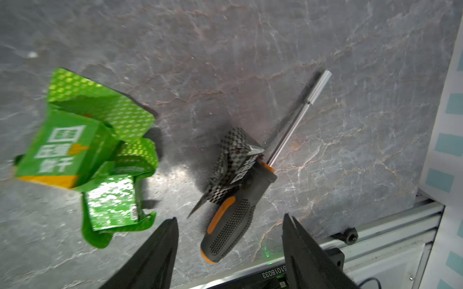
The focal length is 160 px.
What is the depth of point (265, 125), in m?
0.16
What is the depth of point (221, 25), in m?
0.13
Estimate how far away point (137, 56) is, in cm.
11.9
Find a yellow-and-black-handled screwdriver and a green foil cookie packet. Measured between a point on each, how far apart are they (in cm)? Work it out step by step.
Yellow-and-black-handled screwdriver: pixel (232, 220), depth ≈ 14.0 cm
Green foil cookie packet: pixel (90, 154), depth ≈ 10.0 cm
Offset across the image ≈ 10.5 cm
Depth offset = 14.0 - 10.0 = 4.0 cm
Straight-line distance = sqrt(offset across the image^2 + depth offset^2) = sqrt(10.5^2 + 4.0^2) = 11.2 cm
